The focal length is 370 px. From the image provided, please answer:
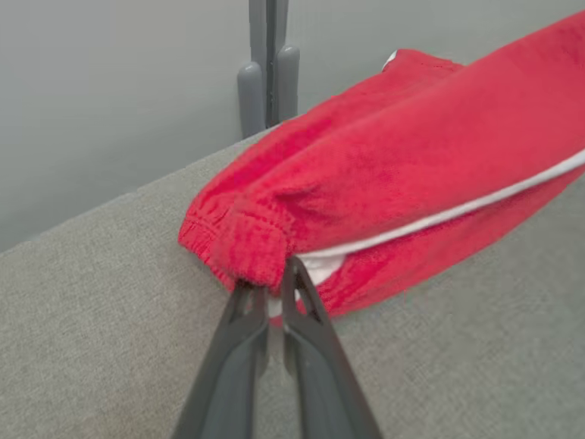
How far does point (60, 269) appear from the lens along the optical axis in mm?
220

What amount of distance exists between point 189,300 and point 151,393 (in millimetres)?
52

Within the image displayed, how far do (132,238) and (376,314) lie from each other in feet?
0.516

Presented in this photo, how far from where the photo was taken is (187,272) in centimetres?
22.1

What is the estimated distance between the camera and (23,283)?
21.4cm

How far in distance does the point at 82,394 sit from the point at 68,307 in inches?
2.04

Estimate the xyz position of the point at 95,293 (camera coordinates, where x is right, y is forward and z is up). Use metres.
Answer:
(-0.115, 0.212, -0.043)

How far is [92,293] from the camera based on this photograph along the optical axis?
21.1cm

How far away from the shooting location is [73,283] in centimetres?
21.5

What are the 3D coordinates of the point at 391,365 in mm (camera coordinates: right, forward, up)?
(52, 194, -77)

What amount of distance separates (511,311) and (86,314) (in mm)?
245

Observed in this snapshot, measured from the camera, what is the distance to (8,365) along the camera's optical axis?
0.607 ft

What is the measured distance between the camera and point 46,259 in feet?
0.737

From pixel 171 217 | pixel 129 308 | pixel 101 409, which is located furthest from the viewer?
pixel 171 217

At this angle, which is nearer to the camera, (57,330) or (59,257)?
(57,330)

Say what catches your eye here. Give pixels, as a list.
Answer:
- garment (442, 147)

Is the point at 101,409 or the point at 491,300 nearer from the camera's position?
the point at 101,409

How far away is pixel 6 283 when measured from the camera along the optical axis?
8.40 inches
